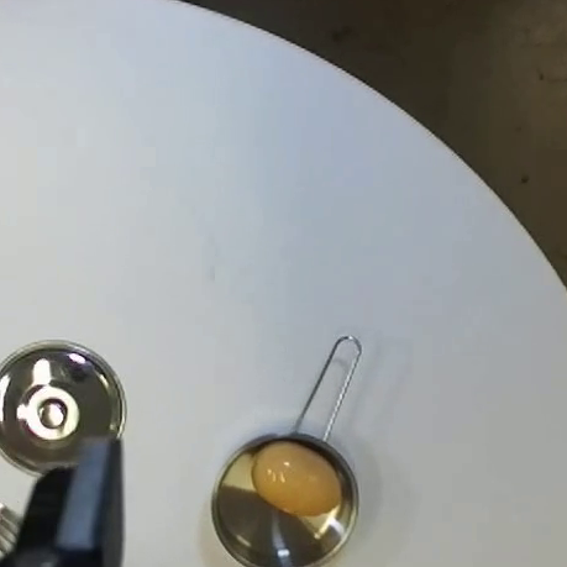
true width of the brown egg ... 62 mm
the steel lid at [54, 390] distance from the brown egg at [290, 471] ... 164 mm
